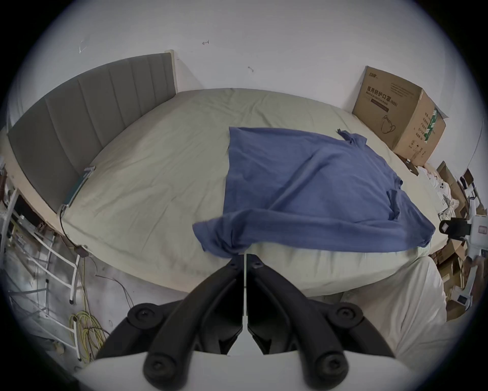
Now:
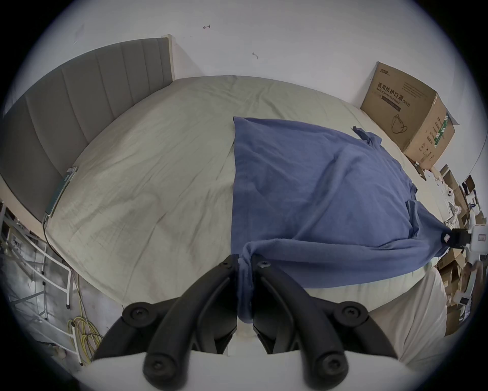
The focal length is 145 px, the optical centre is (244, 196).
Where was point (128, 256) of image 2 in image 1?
[146, 225]
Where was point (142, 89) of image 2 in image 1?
[150, 102]
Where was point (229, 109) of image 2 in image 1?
[226, 120]
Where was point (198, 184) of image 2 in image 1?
[201, 176]
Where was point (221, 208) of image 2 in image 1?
[217, 191]
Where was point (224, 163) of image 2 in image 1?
[220, 161]
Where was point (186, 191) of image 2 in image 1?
[192, 180]
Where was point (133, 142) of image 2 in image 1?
[147, 147]
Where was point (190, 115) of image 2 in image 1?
[194, 125]
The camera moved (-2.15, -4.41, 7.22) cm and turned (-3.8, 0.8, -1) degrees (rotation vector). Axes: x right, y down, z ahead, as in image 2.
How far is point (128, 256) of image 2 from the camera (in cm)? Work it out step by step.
Same point in image 1: (146, 225)
Lens distortion: too large to triangulate
Estimated depth ≈ 13.7 cm
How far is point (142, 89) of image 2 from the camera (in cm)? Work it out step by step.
Same point in image 1: (150, 102)
Lens distortion: too large to triangulate
Estimated depth ≈ 49.0 cm
